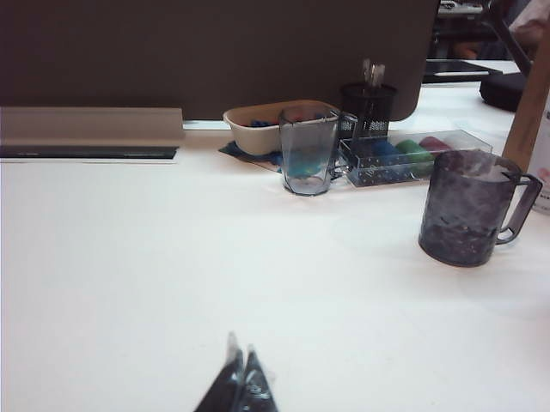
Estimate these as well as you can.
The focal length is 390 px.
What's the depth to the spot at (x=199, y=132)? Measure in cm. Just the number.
72.6
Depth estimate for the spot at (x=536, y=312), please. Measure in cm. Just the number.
34.1
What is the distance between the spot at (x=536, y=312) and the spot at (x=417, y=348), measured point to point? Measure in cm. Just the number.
12.2
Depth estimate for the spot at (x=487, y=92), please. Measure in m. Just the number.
0.889
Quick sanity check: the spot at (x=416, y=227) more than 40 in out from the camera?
no
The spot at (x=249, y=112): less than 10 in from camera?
no
